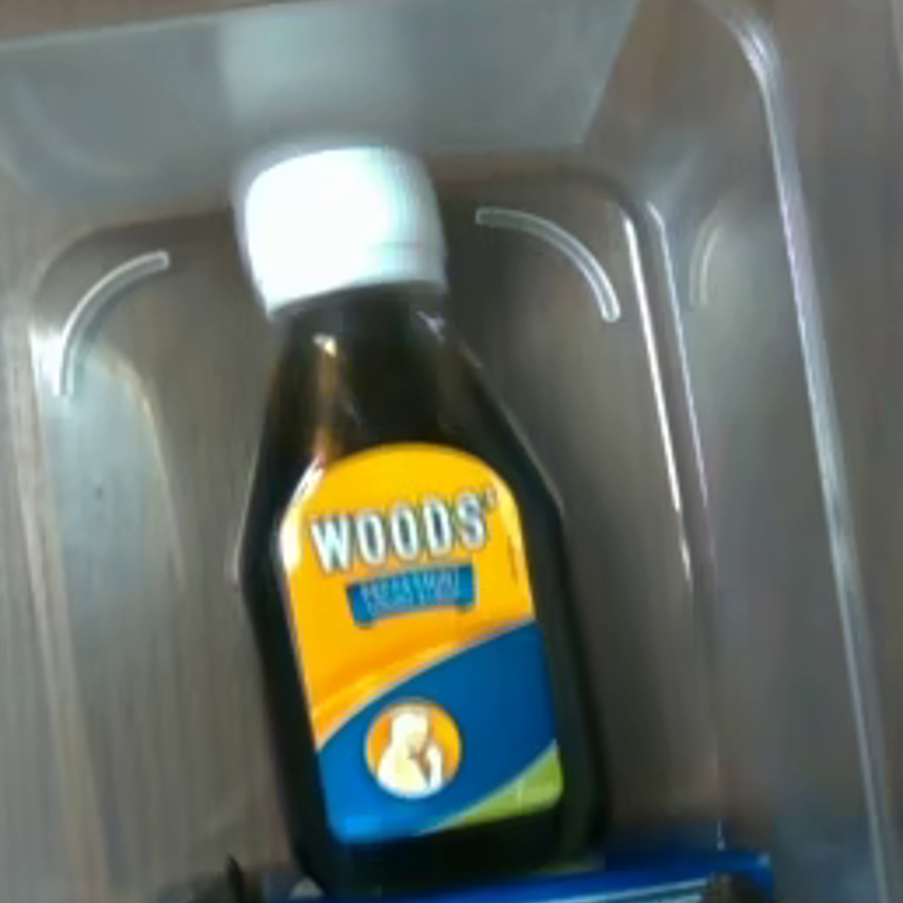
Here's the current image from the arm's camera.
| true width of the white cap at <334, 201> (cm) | 3.1 |
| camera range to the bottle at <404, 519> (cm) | 16.9 |
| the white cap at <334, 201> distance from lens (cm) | 17.3 |
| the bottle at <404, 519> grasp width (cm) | 4.7 |
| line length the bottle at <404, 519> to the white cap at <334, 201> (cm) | 5.0 |
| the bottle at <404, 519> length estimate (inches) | 4.4 |
